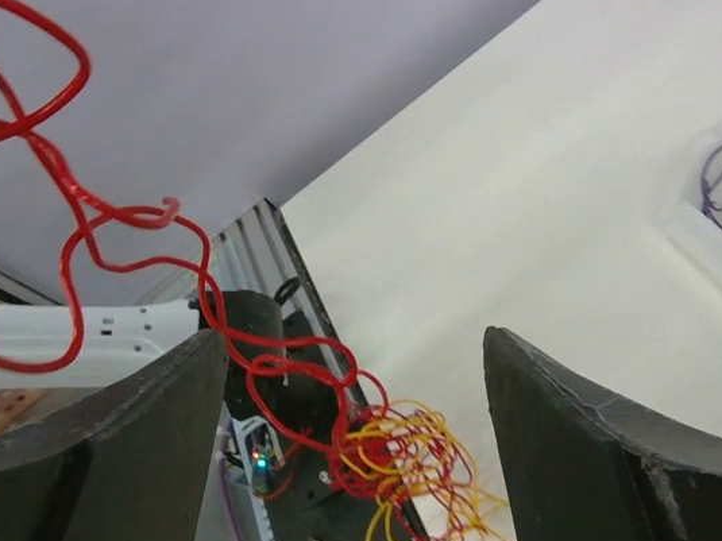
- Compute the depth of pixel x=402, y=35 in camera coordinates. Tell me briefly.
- The camera sees pixel x=402, y=35 at a depth of 701 mm.
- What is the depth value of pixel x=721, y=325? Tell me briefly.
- Pixel x=721, y=325 lies at roughly 400 mm from the camera.
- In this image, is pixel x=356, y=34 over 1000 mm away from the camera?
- Nope
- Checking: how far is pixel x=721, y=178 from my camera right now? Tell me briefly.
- In this image, the depth of pixel x=721, y=178 is roughly 410 mm.
